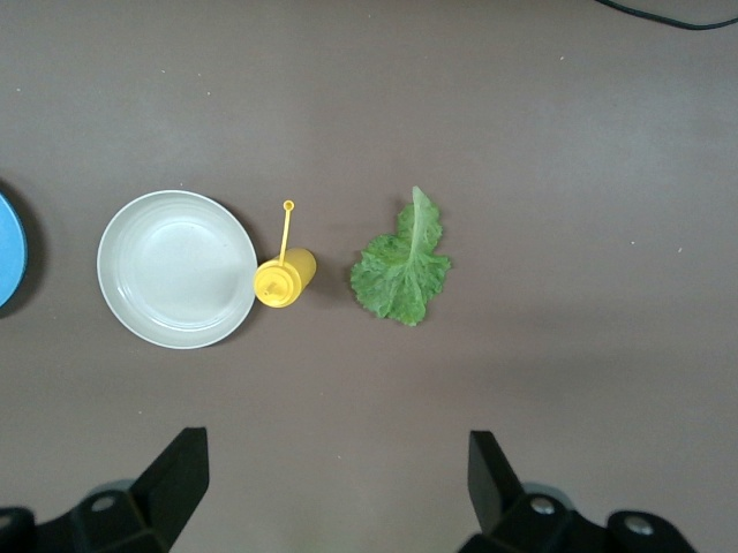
(1) If a tool sweeps the yellow squeeze bottle at pixel x=283, y=277 rightward in the camera image, does the yellow squeeze bottle at pixel x=283, y=277 get closer to the leaf?
Solution: yes
(2) If an outpainting tool extended the scene outward past the leaf, away from the yellow squeeze bottle at pixel x=283, y=277, which border would grow, left or right?
Solution: right
